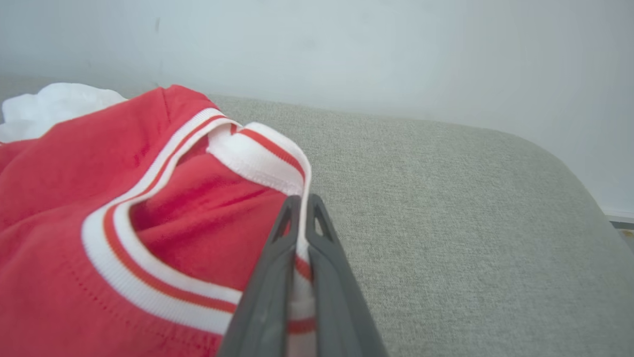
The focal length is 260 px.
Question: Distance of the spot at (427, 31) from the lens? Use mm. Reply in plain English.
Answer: Somewhere near 335 mm.

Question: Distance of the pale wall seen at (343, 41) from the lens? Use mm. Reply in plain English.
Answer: About 347 mm from the camera.

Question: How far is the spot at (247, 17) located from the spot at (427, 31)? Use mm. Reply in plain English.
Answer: Looks like 222 mm.

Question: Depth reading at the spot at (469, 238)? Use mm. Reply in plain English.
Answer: Somewhere near 168 mm.

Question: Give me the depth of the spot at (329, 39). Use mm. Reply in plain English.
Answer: Depth: 346 mm.

